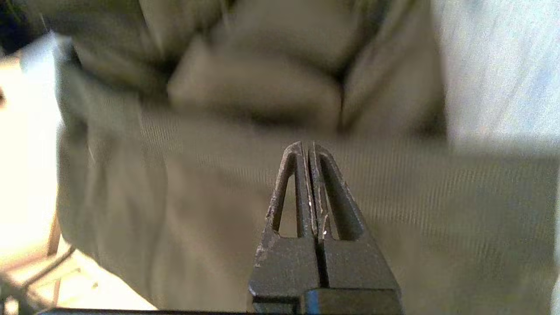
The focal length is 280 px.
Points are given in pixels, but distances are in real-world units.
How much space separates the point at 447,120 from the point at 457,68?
0.122ft

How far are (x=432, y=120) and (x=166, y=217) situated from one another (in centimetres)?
23.2

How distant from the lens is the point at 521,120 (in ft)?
0.622

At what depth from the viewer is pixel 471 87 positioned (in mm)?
200

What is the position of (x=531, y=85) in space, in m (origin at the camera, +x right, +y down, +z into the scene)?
(0.166, -0.048, 0.185)

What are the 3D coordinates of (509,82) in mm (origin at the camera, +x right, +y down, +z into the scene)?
(155, -52, 190)

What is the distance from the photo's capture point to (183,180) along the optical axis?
0.243 metres

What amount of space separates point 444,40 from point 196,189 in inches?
8.75

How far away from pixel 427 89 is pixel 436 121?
2.5 centimetres

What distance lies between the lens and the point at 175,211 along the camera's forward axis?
248 mm

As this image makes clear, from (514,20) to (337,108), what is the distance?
0.131 m

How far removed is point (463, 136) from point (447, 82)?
4.2 cm

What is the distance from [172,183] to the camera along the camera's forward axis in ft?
0.825

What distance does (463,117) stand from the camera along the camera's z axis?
20.5 cm

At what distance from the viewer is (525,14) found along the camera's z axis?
0.184 m

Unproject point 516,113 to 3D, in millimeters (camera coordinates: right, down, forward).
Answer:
(160, -31, 191)

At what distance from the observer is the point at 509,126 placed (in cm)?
19.3

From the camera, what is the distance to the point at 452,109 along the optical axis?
0.207 meters
